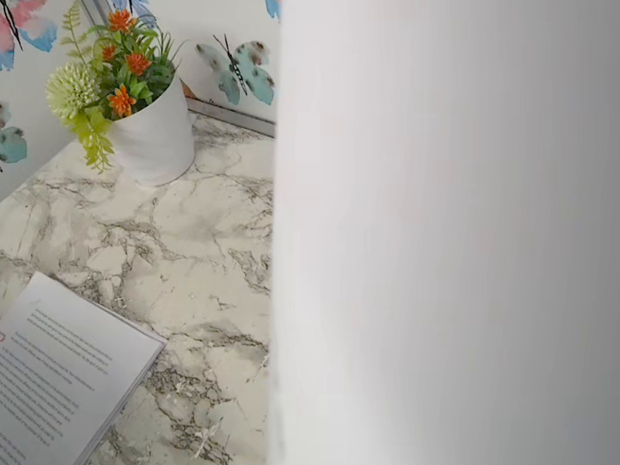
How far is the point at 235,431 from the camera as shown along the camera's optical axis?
40.8cm

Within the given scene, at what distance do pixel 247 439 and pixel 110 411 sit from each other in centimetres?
13.8

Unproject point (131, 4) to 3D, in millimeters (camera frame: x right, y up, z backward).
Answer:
(-273, 322, -710)

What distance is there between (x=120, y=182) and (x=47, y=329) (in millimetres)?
214

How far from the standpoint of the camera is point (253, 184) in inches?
23.27

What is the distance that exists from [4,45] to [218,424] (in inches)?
24.39

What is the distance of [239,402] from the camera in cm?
42.3

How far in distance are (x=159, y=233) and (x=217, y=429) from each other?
0.244m

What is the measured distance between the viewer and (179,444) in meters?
0.409

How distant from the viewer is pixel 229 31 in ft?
2.026

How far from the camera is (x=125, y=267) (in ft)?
1.796

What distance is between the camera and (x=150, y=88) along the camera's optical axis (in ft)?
1.810

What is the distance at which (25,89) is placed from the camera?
72.0 cm

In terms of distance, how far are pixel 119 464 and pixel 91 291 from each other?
19.7 cm

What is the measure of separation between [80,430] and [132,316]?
114 millimetres

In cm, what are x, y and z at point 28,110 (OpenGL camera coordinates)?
(-45.3, 18.3, -73.5)

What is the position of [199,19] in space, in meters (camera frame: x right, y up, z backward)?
(-0.150, 0.265, -0.635)

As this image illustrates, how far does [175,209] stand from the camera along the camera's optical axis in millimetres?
593
